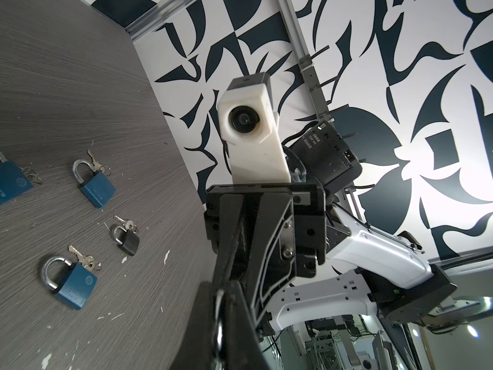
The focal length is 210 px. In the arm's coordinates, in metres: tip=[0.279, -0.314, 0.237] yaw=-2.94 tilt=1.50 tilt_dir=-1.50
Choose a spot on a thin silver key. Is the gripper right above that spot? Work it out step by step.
Thin silver key: at (217, 307)
Where the gripper would land: (205, 299)
Gap right in the picture ≈ -0.012 m (as if seen from straight overhead; perspective puts the point's pixel right of the landing spot)
Gap up in the picture ≈ -0.011 m
Picture right, in the arm's axes = (cos(yaw), sin(yaw)) = (cos(-2.94), sin(-2.94)) = (-0.980, -0.200)
Picture up, in the arm's axes = (-sin(yaw), cos(yaw)) = (0.200, -0.980)
Move = gap right × picture right + gap up × picture up = -0.012 × (-0.980, -0.200) + (-0.011) × (0.200, -0.980) = (0.010, 0.013) m
New position = tip + move = (0.279, -0.314) + (0.010, 0.013) = (0.289, -0.301) m
Length of the move = √(0.010² + 0.013²) = 0.016 m
Lined up (within 0.02 m)? 0.016 < 0.02, so yes
